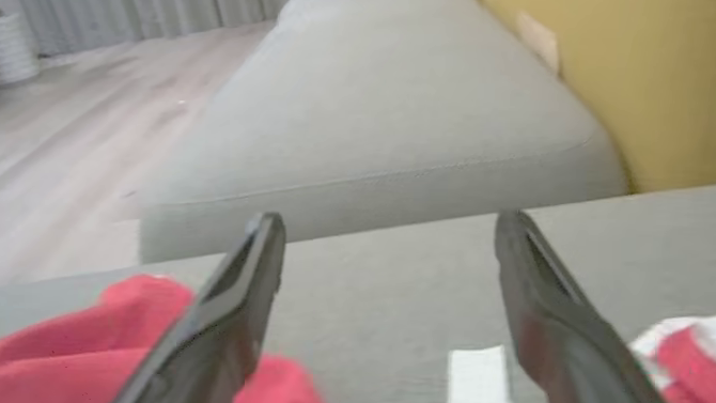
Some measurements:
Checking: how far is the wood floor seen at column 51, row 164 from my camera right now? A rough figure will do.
It's roughly 6 feet from the lens.
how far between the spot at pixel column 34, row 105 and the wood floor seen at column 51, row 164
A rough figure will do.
Straight line: 3 feet.
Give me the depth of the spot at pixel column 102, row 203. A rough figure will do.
Somewhere near 5 feet.
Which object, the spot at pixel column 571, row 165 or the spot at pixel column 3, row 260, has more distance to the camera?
My answer is the spot at pixel column 3, row 260.
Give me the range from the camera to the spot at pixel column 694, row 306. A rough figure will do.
That's 1 foot.
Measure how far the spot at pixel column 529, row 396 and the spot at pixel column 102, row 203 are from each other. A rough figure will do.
About 5 feet apart.
